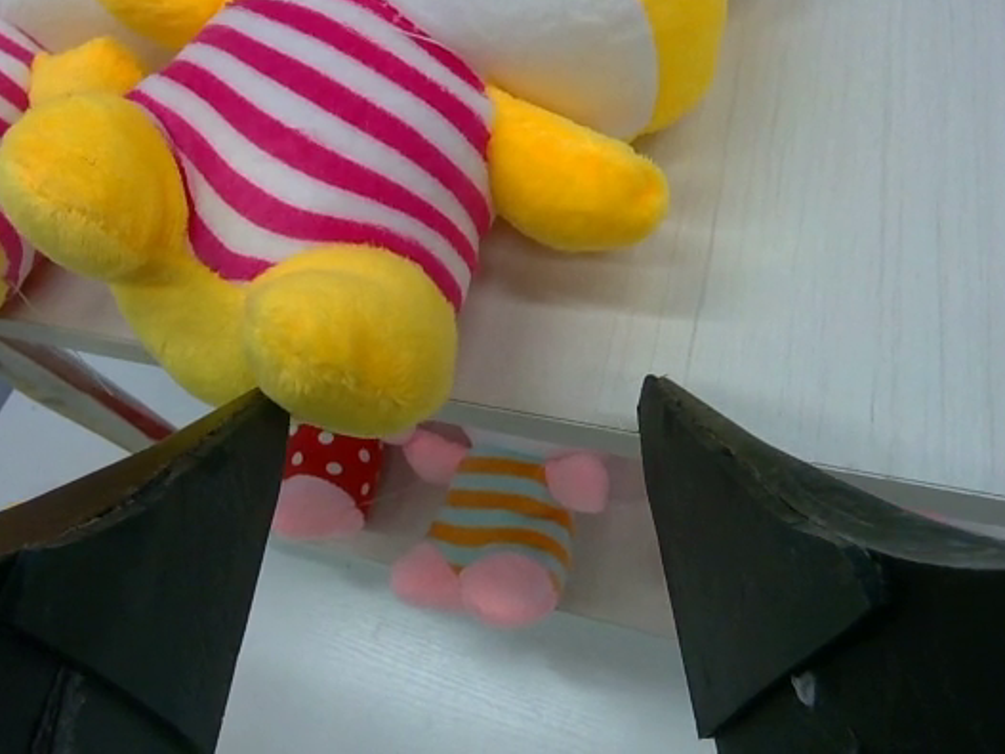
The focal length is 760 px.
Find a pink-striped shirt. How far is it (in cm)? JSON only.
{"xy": [321, 123], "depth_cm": 14.7}
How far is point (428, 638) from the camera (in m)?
0.481
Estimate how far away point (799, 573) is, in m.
0.073
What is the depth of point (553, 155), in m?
0.160
